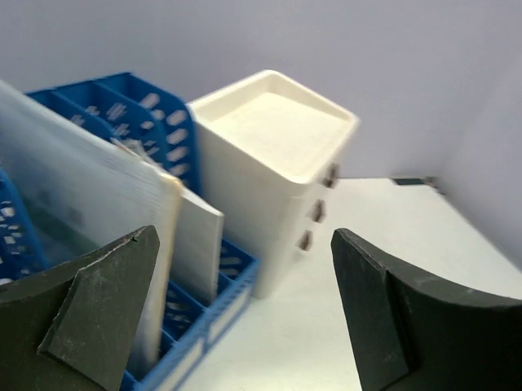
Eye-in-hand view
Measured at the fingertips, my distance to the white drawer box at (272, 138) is 0.344 m.
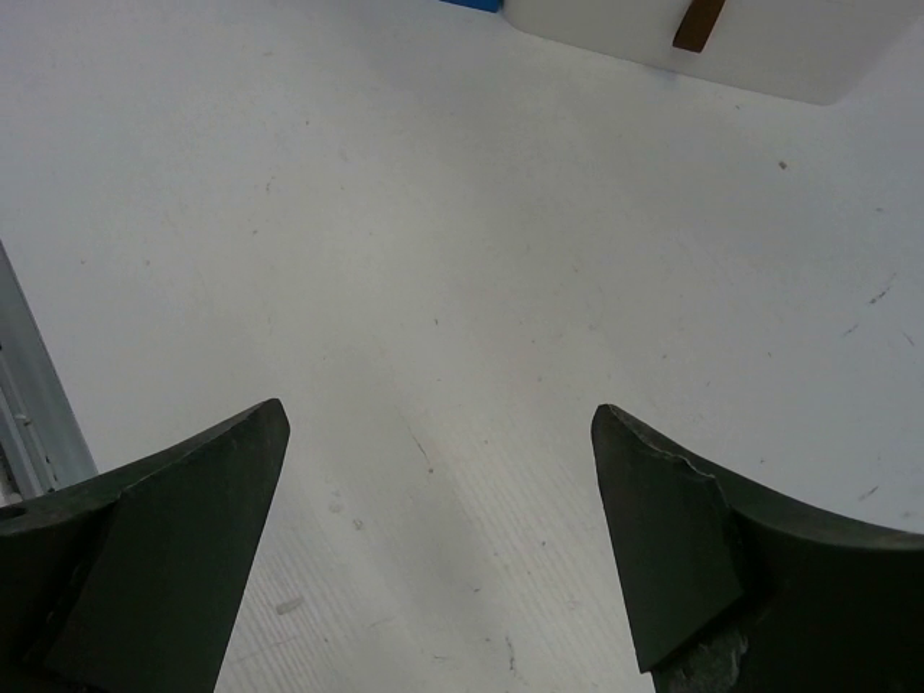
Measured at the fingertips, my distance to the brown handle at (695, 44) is 0.371 m.
